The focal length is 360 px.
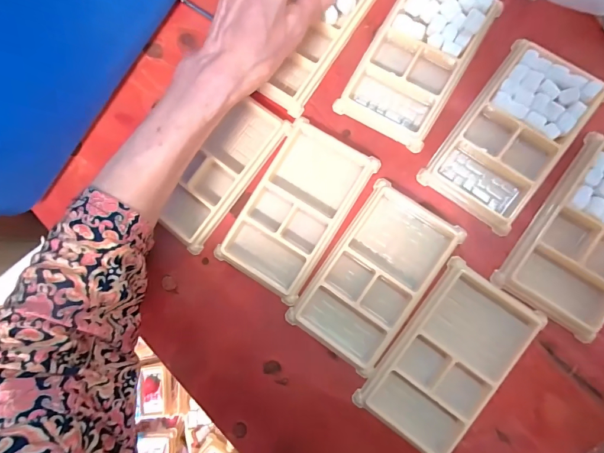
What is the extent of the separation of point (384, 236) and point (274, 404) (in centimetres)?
16.3

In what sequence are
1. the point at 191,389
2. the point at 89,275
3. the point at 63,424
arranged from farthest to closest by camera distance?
the point at 191,389 → the point at 89,275 → the point at 63,424

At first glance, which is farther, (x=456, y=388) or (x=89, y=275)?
(x=456, y=388)

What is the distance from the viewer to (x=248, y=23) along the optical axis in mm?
232

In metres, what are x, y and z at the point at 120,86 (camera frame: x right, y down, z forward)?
(-0.169, -0.131, 0.333)

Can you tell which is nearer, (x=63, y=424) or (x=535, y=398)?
(x=63, y=424)

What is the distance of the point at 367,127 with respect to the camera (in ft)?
0.98

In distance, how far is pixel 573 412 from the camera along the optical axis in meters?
0.26

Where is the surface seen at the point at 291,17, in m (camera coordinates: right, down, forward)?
(-0.007, -0.145, 0.247)

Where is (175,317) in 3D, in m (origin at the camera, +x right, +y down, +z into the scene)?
(-0.109, 0.078, 0.306)

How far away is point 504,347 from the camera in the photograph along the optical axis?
0.27 meters

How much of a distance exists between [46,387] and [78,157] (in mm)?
221

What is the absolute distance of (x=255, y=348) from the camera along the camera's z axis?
0.29m

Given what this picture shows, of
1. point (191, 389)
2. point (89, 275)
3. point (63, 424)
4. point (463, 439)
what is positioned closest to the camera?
point (63, 424)

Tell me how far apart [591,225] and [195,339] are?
32.0cm

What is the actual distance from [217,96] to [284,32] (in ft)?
0.22

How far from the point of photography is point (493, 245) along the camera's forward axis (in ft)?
0.93

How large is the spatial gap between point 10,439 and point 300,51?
0.32 metres

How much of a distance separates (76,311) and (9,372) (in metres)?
0.04

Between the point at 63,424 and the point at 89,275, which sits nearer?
the point at 63,424

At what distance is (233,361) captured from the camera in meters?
0.30

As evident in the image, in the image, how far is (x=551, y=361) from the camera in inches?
10.60

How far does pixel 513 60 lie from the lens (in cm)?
28.2
